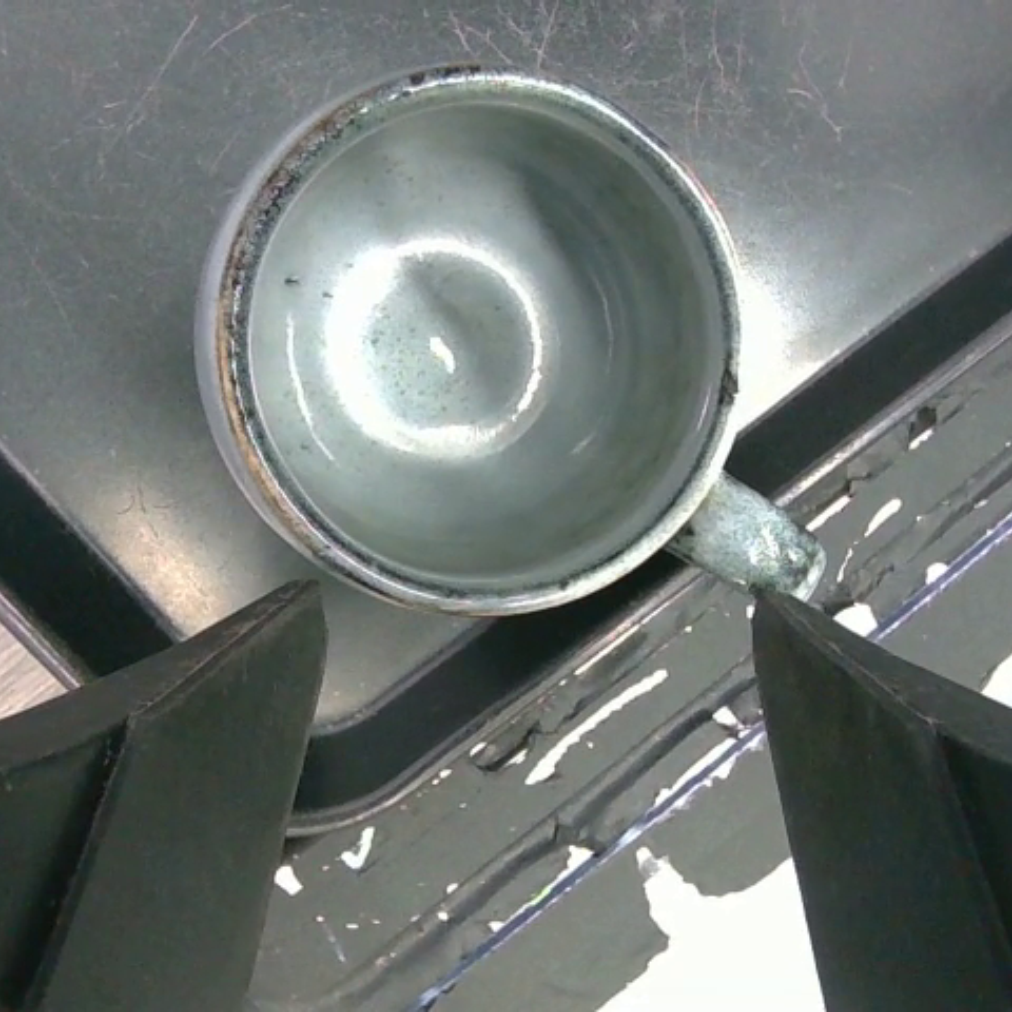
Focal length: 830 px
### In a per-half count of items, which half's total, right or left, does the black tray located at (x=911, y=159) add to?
right

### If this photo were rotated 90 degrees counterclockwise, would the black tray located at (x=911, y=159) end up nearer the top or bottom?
top

